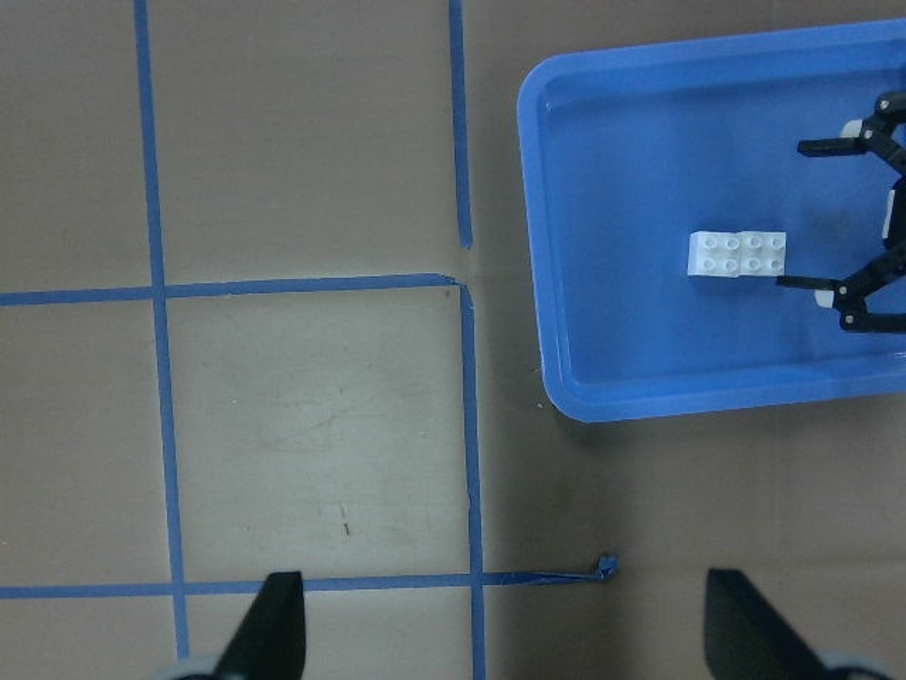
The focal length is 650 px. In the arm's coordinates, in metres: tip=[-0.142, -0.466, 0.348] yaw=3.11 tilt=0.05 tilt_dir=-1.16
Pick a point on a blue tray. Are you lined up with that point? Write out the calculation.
Blue tray: at (656, 145)
Spot straight below the gripper: (482, 387)
Offset right in the picture ~ 0.133 m
Offset up in the picture ~ 0.186 m
Picture right, in the arm's axes = (cos(yaw), sin(yaw)) = (cos(3.11), sin(3.11)) = (-1.000, 0.032)
Picture up, in the arm's axes = (-sin(yaw), cos(yaw)) = (-0.032, -1.000)
Move = offset right * picture right + offset up * picture up = 0.133 * (-1.000, 0.032) + 0.186 * (-0.032, -1.000) = (-0.139, -0.182) m
Target = tip + move = (-0.142, -0.466) + (-0.139, -0.182) = (-0.281, -0.648) m
Length of the move = sqrt((-0.139)**2 + (-0.182)**2) = 0.229 m
Lined up (within 0.02 m)? 0.229 >= 0.02, so no
